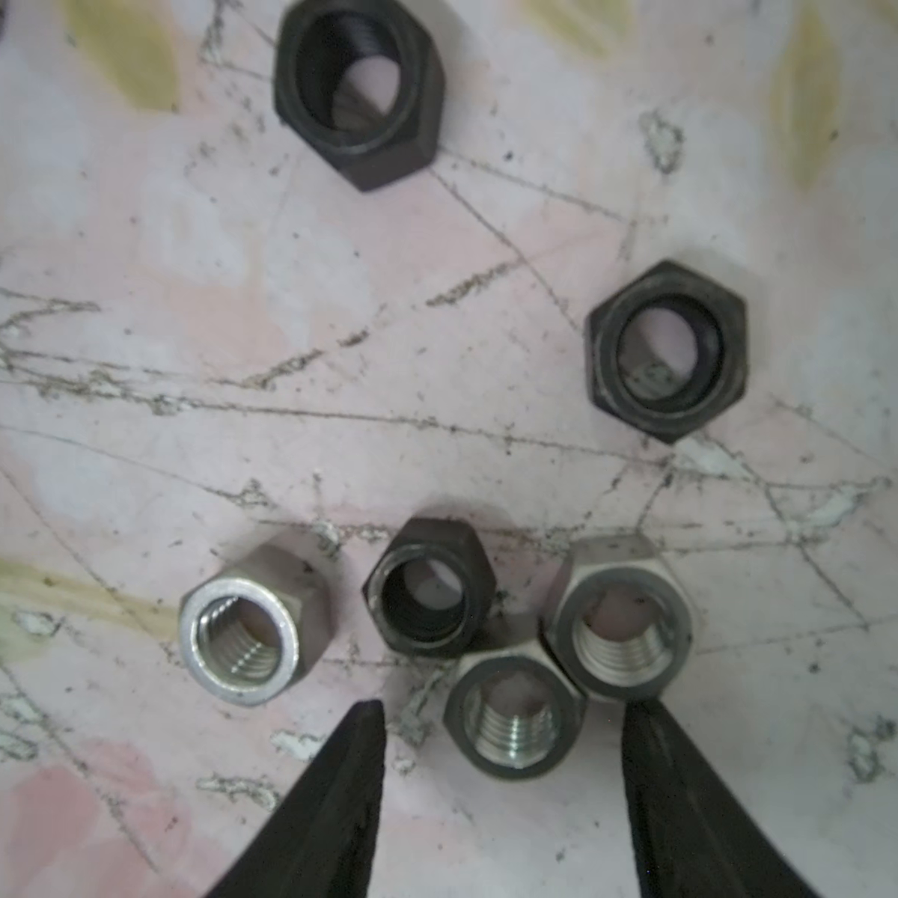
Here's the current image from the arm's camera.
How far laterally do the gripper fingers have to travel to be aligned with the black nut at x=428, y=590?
Left 1.4 cm.
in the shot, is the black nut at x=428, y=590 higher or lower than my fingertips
Higher.
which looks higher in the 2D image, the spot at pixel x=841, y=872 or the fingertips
The fingertips.
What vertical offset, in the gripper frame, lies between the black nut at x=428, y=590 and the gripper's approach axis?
Up 2.2 cm.
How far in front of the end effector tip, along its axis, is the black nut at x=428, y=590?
1.1 cm.
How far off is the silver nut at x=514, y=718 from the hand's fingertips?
0.3 cm.
